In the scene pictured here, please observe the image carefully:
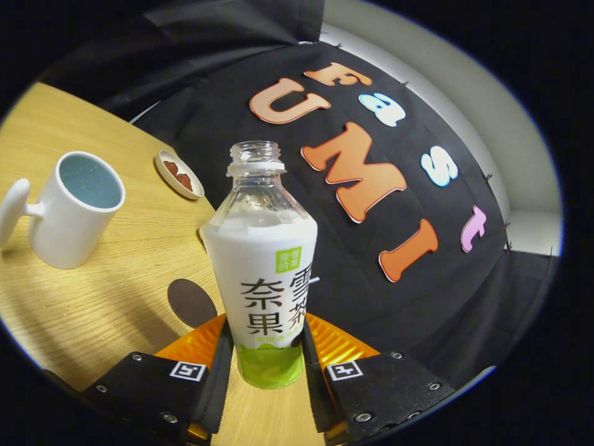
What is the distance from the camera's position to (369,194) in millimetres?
636

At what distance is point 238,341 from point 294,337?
3.5cm

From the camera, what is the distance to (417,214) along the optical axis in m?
0.647

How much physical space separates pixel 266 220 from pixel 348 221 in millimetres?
585

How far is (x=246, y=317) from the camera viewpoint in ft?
0.297

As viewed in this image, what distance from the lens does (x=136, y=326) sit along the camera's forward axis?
0.144 meters

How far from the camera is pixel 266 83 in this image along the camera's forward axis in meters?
0.655

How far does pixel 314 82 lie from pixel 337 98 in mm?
135

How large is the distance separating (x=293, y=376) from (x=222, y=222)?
0.442ft

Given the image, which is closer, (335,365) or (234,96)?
(335,365)

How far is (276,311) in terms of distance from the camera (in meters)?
0.090

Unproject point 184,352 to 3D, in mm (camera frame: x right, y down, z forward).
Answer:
(-55, 77, 71)

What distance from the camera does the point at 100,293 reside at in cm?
12.7

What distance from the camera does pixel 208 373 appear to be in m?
0.056

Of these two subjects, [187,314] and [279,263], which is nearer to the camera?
[279,263]

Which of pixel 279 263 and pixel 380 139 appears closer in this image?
pixel 279 263

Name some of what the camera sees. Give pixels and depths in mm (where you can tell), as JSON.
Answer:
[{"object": "table", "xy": [114, 310], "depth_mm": 132}, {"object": "small white dish", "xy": [179, 174]}, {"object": "bottle", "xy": [263, 260], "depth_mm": 80}, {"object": "white cup", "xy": [74, 207]}, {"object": "dark round coaster", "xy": [189, 301], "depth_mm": 251}]

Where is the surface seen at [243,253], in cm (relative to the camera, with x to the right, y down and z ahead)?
(-2.1, 1.4, 7.9)
